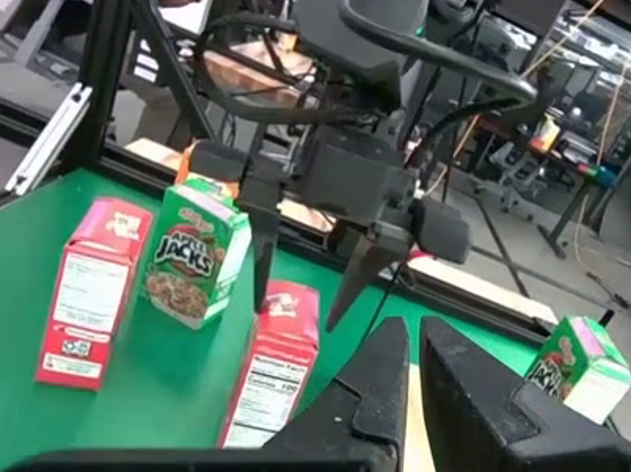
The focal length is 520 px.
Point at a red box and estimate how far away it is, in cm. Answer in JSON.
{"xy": [102, 251], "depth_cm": 32.2}
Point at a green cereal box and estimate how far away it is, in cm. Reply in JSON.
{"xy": [581, 370], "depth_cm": 38.5}
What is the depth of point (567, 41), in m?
4.423
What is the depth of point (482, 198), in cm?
480.3
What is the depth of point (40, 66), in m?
2.316
